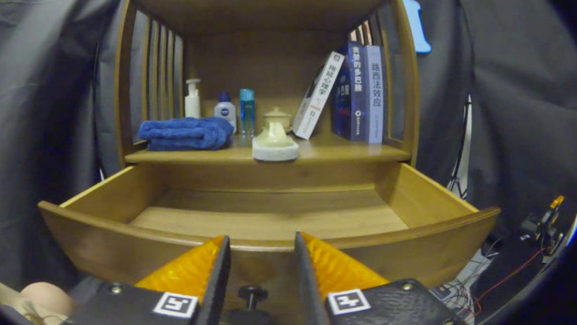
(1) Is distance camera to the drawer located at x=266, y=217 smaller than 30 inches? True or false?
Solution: true
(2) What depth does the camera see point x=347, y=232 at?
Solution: 14.1 inches
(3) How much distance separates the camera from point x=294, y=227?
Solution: 14.8 inches
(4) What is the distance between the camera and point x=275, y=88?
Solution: 26.7 inches
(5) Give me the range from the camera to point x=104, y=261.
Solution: 7.2 inches
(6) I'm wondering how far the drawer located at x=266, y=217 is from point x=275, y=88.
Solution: 18.2 inches
